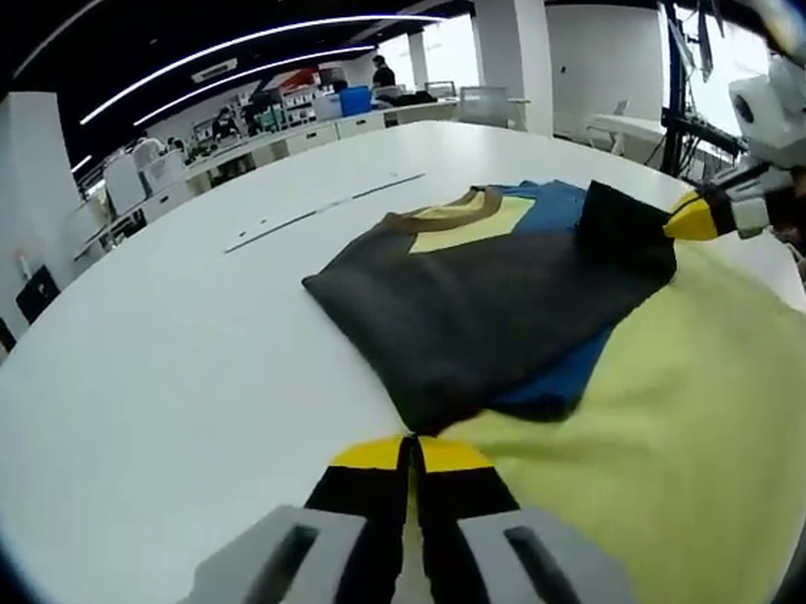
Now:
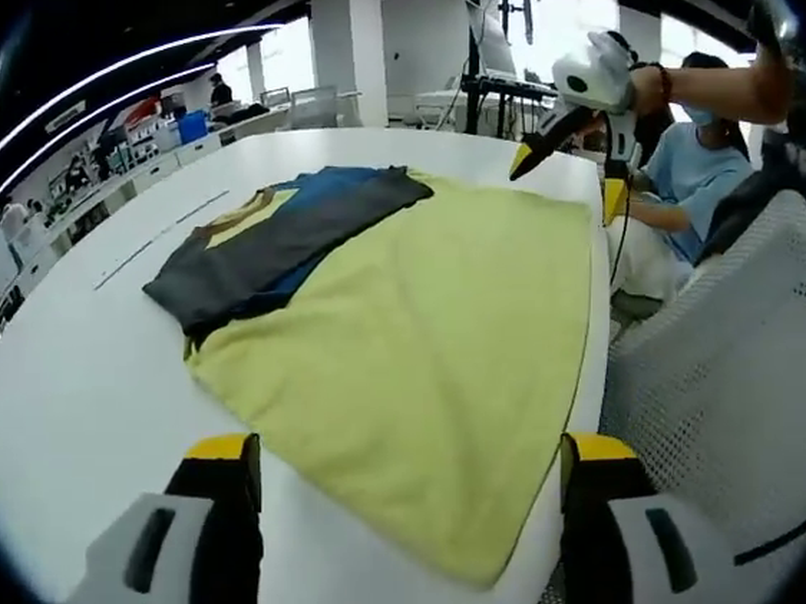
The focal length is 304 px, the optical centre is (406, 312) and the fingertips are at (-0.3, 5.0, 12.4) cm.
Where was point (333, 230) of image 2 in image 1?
[615, 289]
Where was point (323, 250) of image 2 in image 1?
[609, 323]
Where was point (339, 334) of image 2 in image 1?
[665, 485]
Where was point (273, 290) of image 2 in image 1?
[554, 376]
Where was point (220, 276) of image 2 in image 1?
[455, 314]
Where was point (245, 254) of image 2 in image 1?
[493, 289]
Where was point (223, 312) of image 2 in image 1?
[480, 392]
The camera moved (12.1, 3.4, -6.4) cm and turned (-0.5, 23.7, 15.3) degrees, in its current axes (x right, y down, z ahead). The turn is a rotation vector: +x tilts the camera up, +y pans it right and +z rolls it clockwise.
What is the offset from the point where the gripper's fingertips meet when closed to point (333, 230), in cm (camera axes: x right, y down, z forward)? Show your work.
Same point in image 1: (615, 289)
Lens distortion: too large to triangulate
Depth: about 27.4 cm
Right of the camera: about -6.9 cm
Down from the camera: about -7.7 cm
From the fingertips = (right, down, depth) - fingertips = (-6.9, -7.7, 27.4) - (-0.3, 5.0, 12.4) = (-6.6, -12.7, 15.0) cm
If I closed now, would that point be between the fingertips? no
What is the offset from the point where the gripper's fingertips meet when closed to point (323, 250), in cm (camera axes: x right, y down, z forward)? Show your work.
Same point in image 1: (609, 323)
Lens distortion: too large to triangulate
Depth: about 25.3 cm
Right of the camera: about -7.2 cm
Down from the camera: about -5.4 cm
From the fingertips = (right, down, depth) - fingertips = (-7.2, -5.4, 25.3) - (-0.3, 5.0, 12.4) = (-6.9, -10.4, 12.9) cm
If I closed now, would that point be between the fingertips? no
